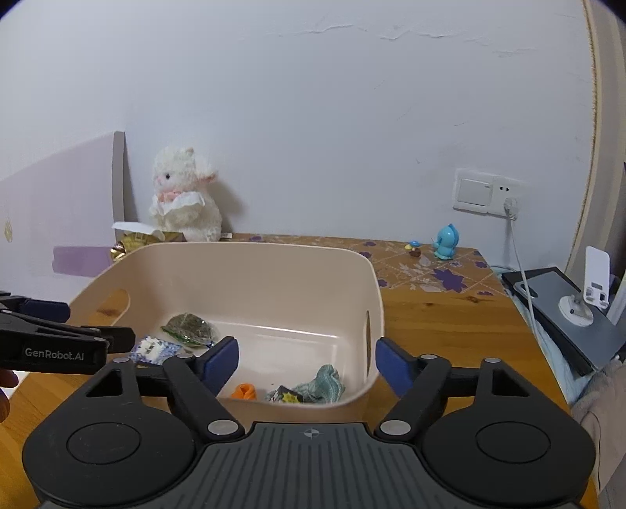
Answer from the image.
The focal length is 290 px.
Q1. In this photo, does the blue-white packet located at (155, 348) lie less than 0.6 m from the point the shot was taken from?
A1. yes

Q2. what is distance of the surface at (191, 139) to the camera
A2. Measured from the camera, the surface at (191, 139) is 0.57 m away.

Q3. How far from the camera would you say the green checked cloth located at (324, 384) is?
A3. The photo places the green checked cloth located at (324, 384) at a depth of 0.24 m.

Q4. Does the green wrapped packet located at (187, 329) lie farther from the camera than the blue figurine located at (446, 243)?
A4. no

Q5. Which one is less deep in the scene, the surface at (229, 271) or the white plush lamb located at (183, 195)?
A5. In the comparison between the surface at (229, 271) and the white plush lamb located at (183, 195), the closer to the camera is the surface at (229, 271).

Q6. How far back from the lens is the beige plastic basket located at (273, 274)?
A6. Relative to the camera, the beige plastic basket located at (273, 274) sits at a depth of 0.34 m.

Q7. Can you tell how far the surface at (471, 258) is from the camera?
A7. The surface at (471, 258) sits 0.55 m from the camera.

